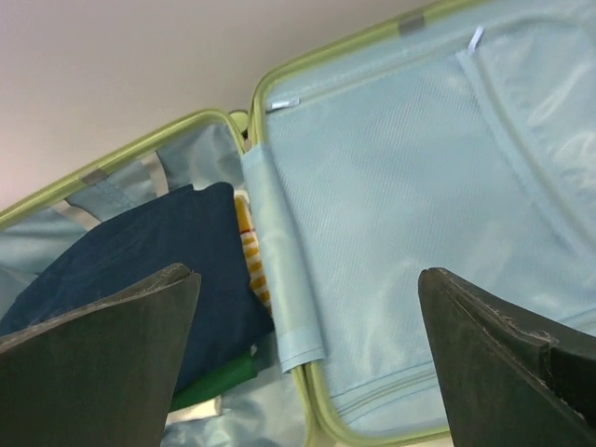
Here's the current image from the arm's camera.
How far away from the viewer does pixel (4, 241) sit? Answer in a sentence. The depth of pixel (4, 241) is 61.5 cm.
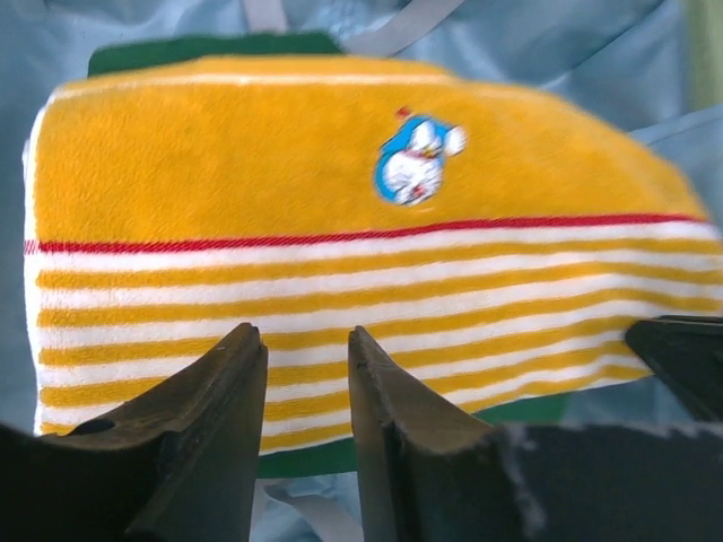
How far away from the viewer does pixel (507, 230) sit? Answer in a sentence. The depth of pixel (507, 230) is 25.3 cm.
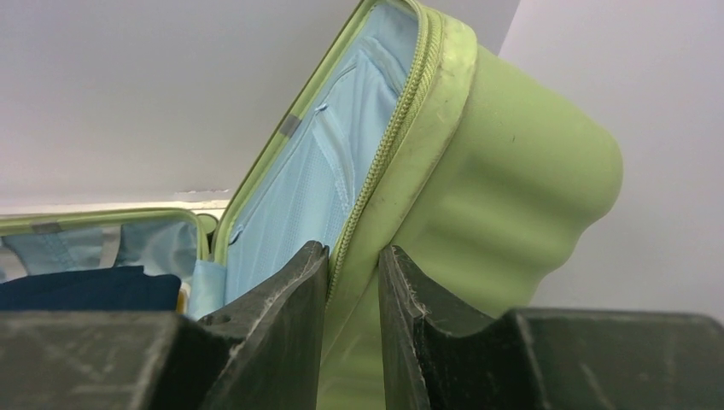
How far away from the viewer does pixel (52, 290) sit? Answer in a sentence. The depth of pixel (52, 290) is 44.3 cm.
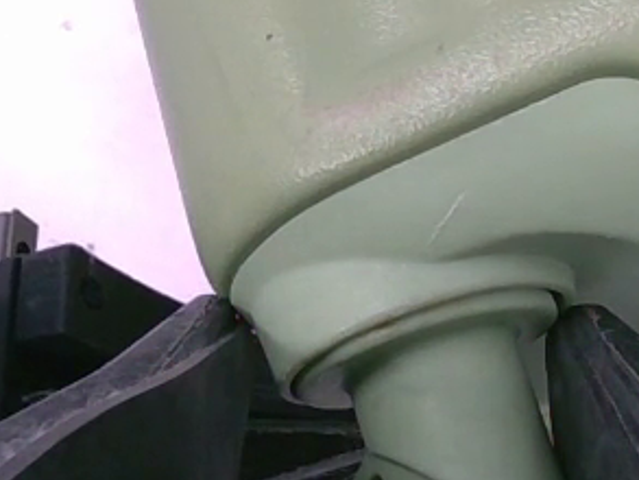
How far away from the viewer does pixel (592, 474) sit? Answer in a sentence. The depth of pixel (592, 474) is 11.3 cm.
